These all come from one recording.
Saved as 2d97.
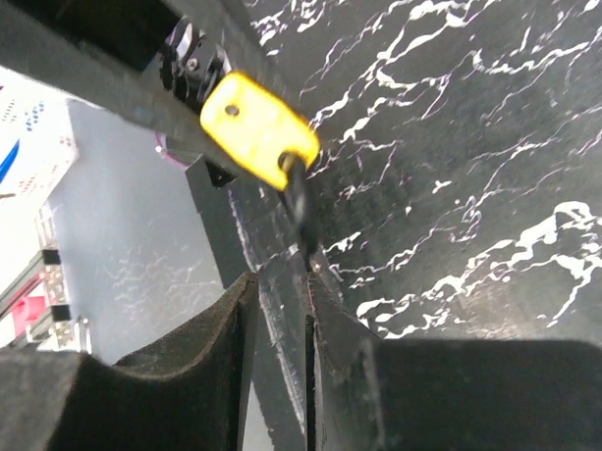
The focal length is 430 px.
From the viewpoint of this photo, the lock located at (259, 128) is 6 in away.
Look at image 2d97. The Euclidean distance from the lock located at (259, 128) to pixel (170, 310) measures 18 in.
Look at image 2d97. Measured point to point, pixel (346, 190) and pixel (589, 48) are 9 in apart.
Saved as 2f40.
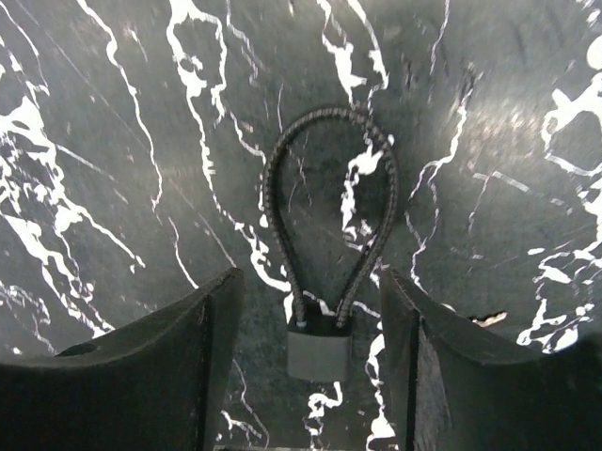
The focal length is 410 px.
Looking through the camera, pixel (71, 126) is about 8 in away.
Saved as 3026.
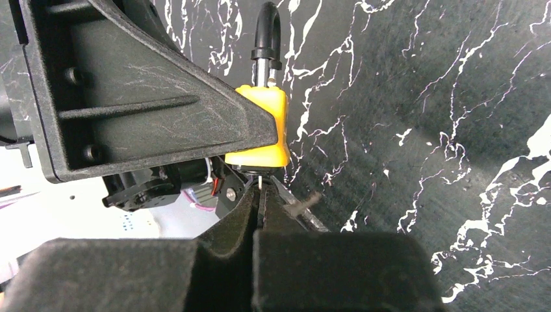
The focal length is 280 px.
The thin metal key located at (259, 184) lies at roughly 5 in from the camera.
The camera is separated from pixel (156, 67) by 4 in.
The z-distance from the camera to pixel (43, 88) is 4 in.
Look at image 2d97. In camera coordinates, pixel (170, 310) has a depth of 22 in.
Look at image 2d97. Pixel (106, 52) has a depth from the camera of 7 in.
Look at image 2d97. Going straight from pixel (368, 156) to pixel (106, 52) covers 11 in.
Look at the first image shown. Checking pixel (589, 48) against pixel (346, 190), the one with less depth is pixel (589, 48).
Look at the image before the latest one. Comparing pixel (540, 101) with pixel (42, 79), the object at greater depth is pixel (42, 79).
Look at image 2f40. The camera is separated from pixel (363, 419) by 10 in.
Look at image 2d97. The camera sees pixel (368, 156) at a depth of 16 in.
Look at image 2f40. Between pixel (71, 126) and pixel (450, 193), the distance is 7 in.
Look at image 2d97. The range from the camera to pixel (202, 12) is 6 in.
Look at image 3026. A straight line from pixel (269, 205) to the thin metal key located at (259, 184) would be 1 in long.
